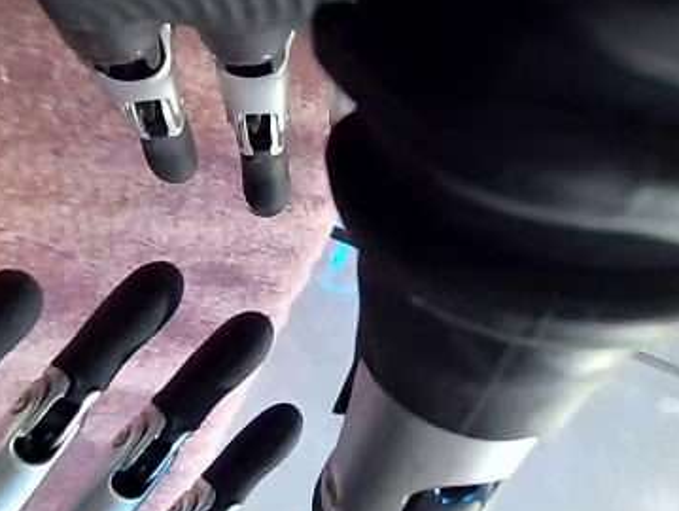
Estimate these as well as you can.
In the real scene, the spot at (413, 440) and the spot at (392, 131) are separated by 2.0 inches, point to point.
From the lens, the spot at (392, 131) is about 2.5 inches away.
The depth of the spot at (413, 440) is 3.5 inches.
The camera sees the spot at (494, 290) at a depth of 2.5 inches.
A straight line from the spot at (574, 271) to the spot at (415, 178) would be 0.8 inches long.
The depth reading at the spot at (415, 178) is 2.5 inches.
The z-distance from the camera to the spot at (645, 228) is 2.2 inches.
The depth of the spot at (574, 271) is 2.4 inches.
